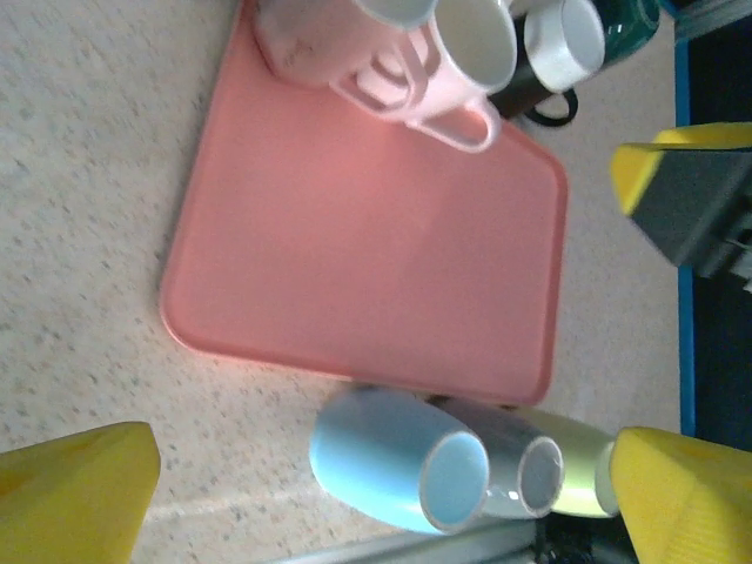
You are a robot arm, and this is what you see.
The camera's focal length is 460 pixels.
The blue mug located at (393, 457) and the pink tray located at (348, 247) differ in distance from the gripper's fingertips, and the farther object is the pink tray.
The white mug located at (465, 46) reaches the pink tray located at (348, 247) after moving, by the camera's directions, 8.4 cm to the left, 14.0 cm down and 2.7 cm forward.
